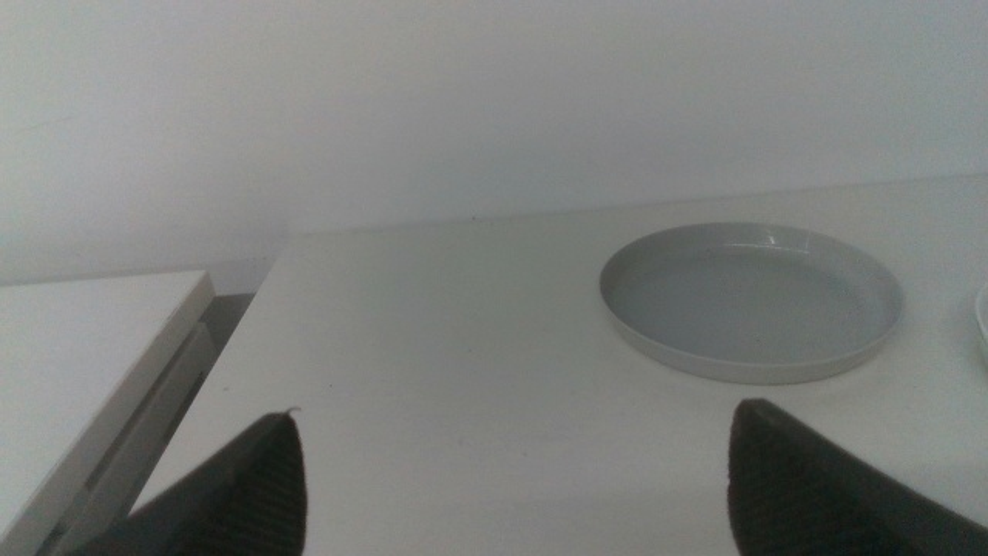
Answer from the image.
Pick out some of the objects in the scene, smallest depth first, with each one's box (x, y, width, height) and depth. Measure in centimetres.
white drawer cabinet: [0, 272, 216, 282], 48.4 cm
white plate: [601, 222, 302, 163], 48.8 cm

